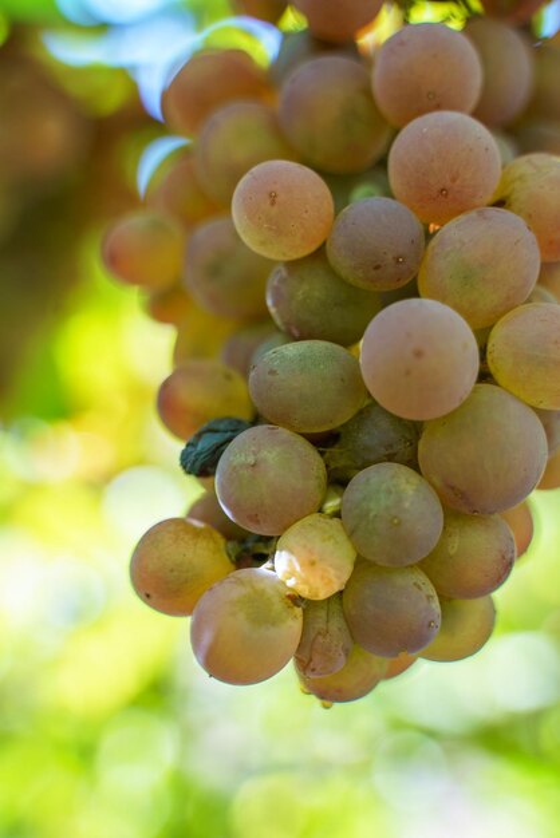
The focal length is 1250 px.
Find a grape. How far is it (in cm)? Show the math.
Location: (484, 453)
Edges: (436, 490), (533, 412)
Apparent size = sqrt((533 - 436)**2 + (490 - 412)**2) = 124 px
Real size ~ 1.6 cm
Depth = focal length * real size / apparent size = 1250 * 1.6 / 124 = 16.1 cm
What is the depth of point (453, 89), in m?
0.190
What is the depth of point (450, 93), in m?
0.190
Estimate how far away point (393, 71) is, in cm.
19.1
